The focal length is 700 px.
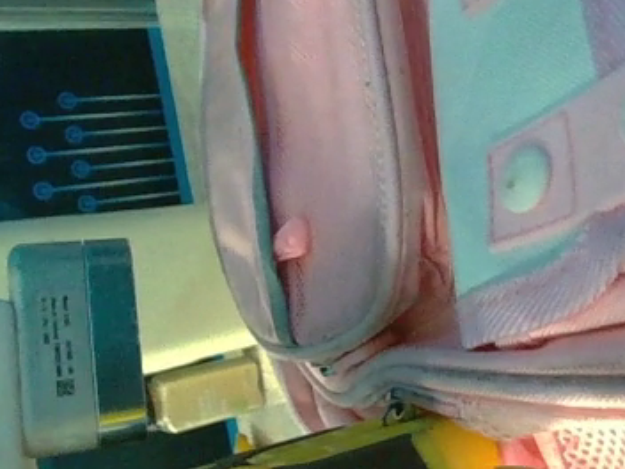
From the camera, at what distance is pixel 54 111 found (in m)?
0.734

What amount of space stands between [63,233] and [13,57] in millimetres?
306

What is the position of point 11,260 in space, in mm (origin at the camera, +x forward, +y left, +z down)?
(146, 61, 5)

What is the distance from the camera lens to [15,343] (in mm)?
143

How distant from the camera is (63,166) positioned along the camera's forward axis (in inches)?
28.76

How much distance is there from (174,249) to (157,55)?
1.026 feet

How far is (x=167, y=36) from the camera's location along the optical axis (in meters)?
0.711

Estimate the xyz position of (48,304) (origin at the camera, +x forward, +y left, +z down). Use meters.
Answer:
(0.145, 0.053, 0.014)

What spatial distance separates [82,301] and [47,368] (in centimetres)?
1.5

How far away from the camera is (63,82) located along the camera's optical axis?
742mm

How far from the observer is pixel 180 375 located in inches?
22.41

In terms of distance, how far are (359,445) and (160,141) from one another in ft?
2.165

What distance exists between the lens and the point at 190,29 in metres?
0.643

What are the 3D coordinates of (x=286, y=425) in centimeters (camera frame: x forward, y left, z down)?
(56.9, 2.0, 15.6)

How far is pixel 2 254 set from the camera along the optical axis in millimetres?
486

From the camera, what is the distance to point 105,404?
145mm

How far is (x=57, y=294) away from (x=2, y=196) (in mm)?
614
